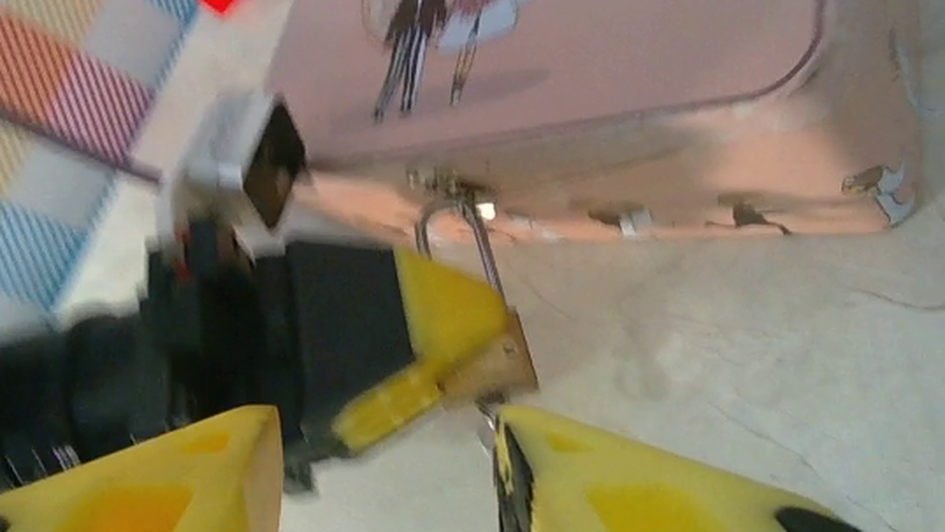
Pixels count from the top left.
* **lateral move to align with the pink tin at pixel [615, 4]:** 66 mm to the right
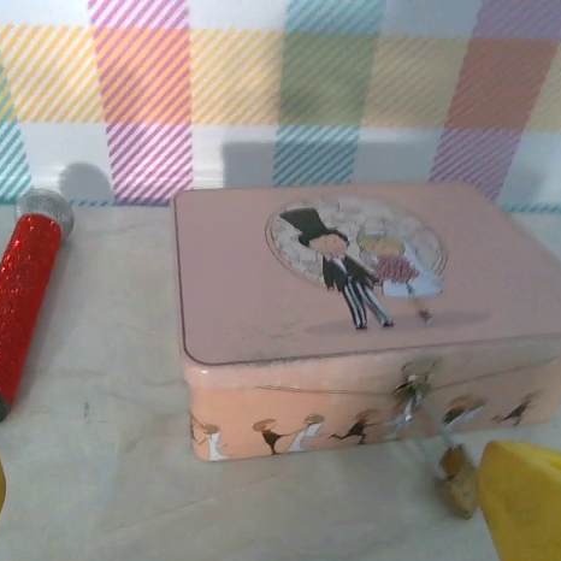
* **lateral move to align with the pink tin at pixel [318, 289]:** 47 mm to the right
